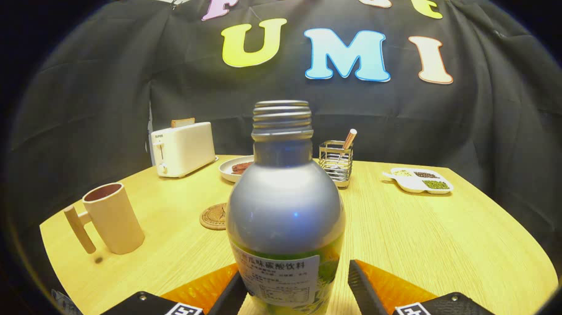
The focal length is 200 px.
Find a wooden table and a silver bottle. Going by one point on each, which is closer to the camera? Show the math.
Wooden table: pixel (431, 239), depth ≈ 23.3 cm
Silver bottle: pixel (285, 214), depth ≈ 7.9 cm
Depths: 7.9 < 23.3
Closer: silver bottle
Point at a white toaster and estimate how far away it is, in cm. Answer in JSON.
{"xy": [182, 148], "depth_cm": 54.2}
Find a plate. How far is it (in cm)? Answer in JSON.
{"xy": [237, 168], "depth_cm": 55.4}
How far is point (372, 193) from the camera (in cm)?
39.4
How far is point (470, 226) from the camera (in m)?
0.242
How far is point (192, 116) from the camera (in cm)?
85.0
